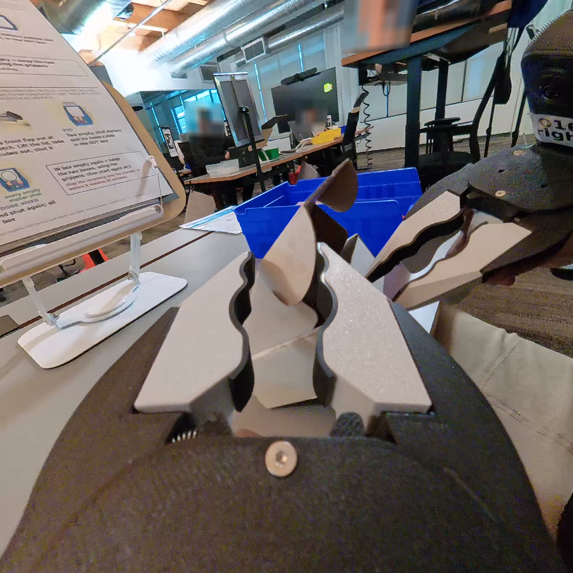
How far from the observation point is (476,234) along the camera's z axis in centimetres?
18.5

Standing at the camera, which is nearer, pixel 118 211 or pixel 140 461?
pixel 140 461

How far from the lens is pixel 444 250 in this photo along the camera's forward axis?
1.252 feet

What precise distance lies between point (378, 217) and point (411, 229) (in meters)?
0.16

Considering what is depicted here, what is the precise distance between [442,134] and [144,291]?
2.12 m

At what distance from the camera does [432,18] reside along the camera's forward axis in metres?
1.17

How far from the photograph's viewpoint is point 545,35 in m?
0.13

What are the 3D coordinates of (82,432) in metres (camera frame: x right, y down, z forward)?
(-0.044, 0.031, 0.059)

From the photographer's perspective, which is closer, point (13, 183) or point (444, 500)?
point (444, 500)

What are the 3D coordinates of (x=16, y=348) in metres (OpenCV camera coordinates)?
(-0.400, 0.090, 0.397)

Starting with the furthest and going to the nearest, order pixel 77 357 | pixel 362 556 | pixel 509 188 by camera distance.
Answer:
pixel 77 357 > pixel 509 188 > pixel 362 556

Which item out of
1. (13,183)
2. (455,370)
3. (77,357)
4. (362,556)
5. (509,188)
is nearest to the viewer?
(362,556)

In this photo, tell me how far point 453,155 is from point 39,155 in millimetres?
2312

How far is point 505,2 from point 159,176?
1638 millimetres

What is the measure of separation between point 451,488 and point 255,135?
5.414 feet

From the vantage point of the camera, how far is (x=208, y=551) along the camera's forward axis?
41 millimetres

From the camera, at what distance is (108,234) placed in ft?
1.13

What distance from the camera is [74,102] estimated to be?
1.164 ft

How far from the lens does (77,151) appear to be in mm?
341

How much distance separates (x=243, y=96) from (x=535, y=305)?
1762mm

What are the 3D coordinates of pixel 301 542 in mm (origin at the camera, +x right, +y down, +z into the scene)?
(2, 39, 42)

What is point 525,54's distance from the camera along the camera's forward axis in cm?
13.9

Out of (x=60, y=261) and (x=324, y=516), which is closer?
(x=324, y=516)
